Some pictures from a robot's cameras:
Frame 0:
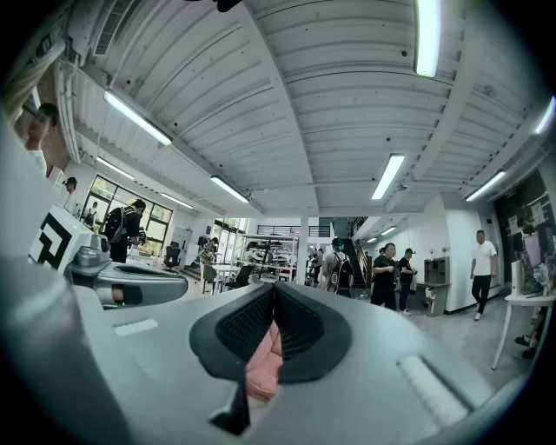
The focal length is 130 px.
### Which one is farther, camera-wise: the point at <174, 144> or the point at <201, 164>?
The point at <201, 164> is the farther one.

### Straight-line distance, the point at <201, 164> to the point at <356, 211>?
Somewhere around 3.98 metres.

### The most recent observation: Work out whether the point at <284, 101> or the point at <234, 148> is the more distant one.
The point at <234, 148> is deeper.

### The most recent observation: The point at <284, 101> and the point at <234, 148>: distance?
Looks like 1.19 metres.

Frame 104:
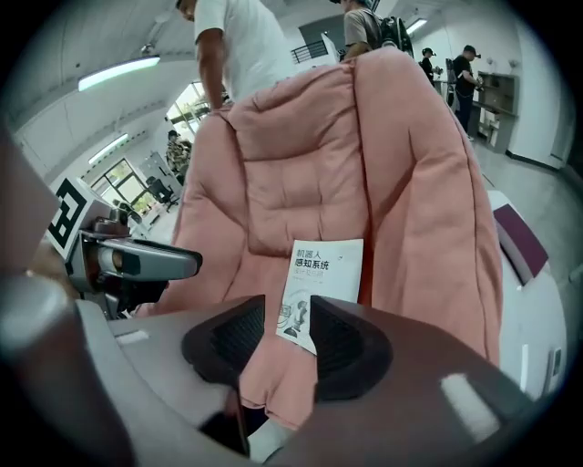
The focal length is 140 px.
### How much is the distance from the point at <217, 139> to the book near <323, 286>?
Estimated: 0.49 metres.

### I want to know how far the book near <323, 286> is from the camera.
The depth is 0.30 metres.

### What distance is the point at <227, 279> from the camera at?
Close to 0.34 metres.

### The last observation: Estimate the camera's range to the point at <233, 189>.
Close to 0.37 metres.

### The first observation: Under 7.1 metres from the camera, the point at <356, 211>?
Yes.

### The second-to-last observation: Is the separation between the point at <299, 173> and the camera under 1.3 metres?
No.

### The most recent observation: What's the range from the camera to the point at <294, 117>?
Roughly 0.27 metres from the viewpoint.

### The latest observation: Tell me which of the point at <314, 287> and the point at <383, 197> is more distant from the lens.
It would be the point at <314, 287>.

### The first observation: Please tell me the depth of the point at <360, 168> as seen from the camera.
Approximately 2.00 metres.

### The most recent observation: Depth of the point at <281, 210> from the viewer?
Somewhere near 0.39 metres.

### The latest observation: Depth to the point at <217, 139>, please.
Estimated at 0.34 metres.

